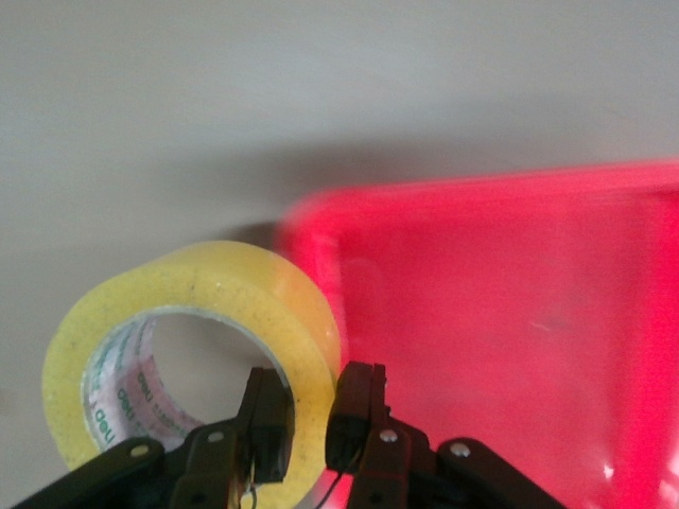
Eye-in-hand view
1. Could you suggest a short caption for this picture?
A robot gripper holds the rim of a yellowish tape roll beside a bright pinkish-red tray.
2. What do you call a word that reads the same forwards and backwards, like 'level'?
A word like that is called a palindrome.
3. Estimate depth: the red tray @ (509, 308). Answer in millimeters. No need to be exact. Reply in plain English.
Roughly 280 mm from the viewpoint.
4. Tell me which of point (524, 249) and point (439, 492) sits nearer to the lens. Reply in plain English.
Going with point (439, 492).
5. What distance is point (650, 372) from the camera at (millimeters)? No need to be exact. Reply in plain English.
Point (650, 372) sits about 289 mm away.
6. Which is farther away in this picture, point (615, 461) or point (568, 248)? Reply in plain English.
My answer is point (615, 461).
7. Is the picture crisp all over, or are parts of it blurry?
Parts of it are blurry, especially the edges of the bright container on the right.
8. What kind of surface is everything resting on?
A plain, light grey surface
